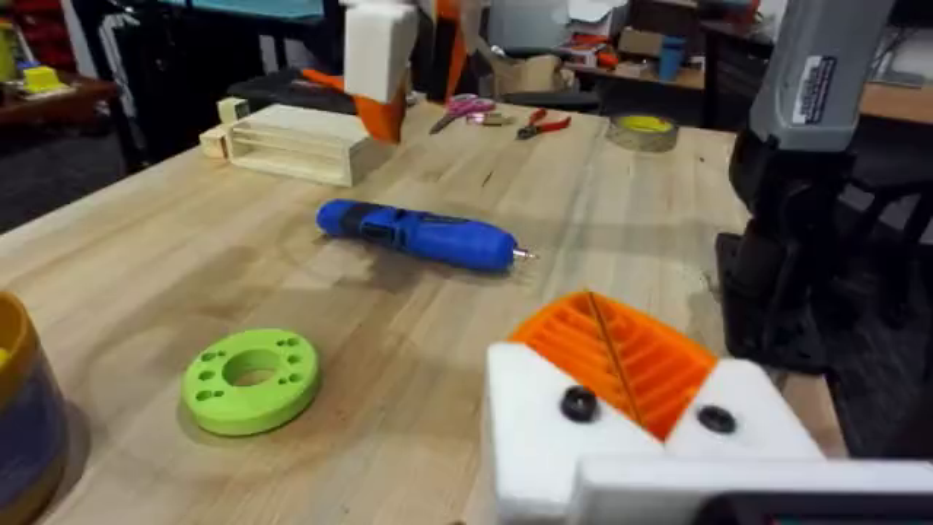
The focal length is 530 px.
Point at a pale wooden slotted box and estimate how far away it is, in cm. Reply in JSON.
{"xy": [312, 145], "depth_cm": 66.5}
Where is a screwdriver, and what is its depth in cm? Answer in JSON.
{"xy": [464, 242], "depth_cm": 48.5}
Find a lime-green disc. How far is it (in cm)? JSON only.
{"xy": [251, 381], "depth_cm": 37.7}
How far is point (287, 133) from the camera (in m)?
0.678
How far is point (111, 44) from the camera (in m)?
2.122
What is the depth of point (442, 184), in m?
0.673
